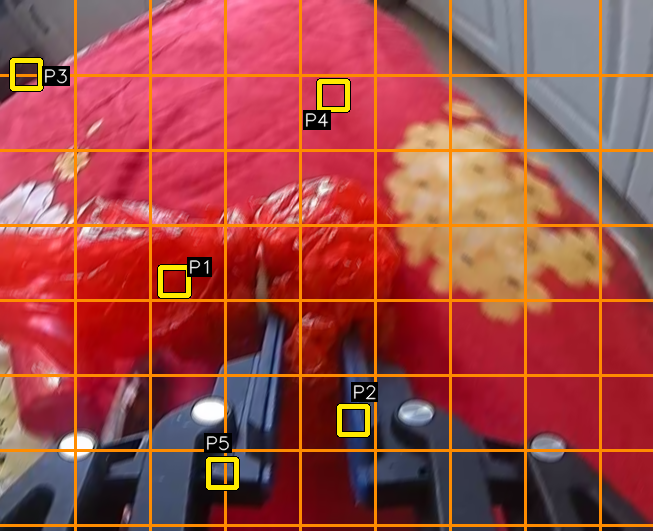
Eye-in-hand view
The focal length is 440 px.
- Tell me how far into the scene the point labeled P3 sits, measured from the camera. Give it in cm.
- It's about 106.9cm away.
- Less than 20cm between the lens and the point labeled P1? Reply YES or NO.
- YES.
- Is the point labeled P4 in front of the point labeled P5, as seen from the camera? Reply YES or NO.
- NO.
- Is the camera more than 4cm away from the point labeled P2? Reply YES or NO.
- YES.
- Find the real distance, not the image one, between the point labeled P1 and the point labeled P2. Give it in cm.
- approx 6.3cm
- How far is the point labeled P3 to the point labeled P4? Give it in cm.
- Looks like 141.4cm.
